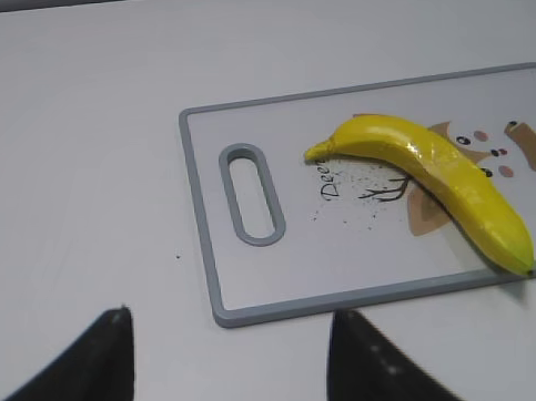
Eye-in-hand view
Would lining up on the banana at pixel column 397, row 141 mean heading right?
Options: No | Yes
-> Yes
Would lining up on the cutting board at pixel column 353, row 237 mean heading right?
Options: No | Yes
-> Yes
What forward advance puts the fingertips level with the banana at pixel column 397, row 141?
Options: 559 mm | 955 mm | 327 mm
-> 327 mm
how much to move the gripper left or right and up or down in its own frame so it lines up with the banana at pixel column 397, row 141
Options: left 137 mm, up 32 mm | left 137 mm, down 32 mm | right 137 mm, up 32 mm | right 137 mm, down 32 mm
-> right 137 mm, down 32 mm
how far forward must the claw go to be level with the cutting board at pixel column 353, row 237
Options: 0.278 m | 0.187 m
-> 0.278 m
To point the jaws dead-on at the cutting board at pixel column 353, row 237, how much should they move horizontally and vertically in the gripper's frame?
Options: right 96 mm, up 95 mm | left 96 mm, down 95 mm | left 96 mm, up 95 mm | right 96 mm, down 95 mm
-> right 96 mm, down 95 mm
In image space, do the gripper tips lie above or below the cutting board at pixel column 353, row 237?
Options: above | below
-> below
